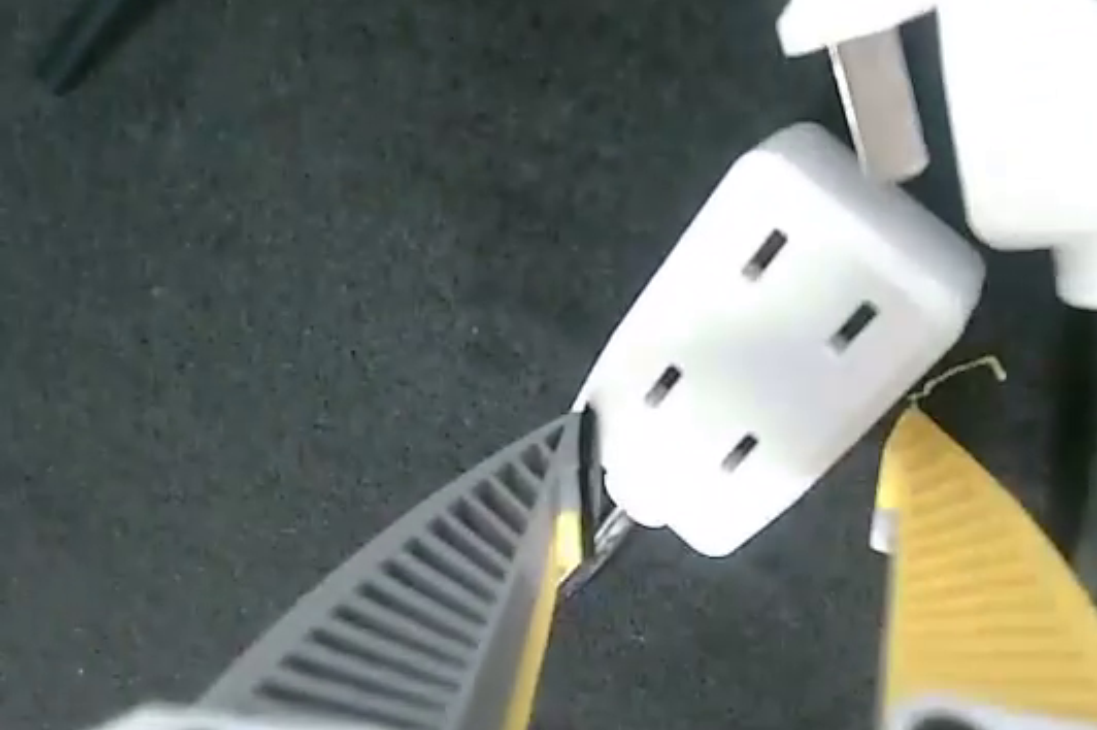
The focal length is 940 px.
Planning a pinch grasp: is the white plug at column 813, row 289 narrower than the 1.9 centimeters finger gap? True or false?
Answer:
false
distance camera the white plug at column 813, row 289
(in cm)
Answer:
10.6 centimeters
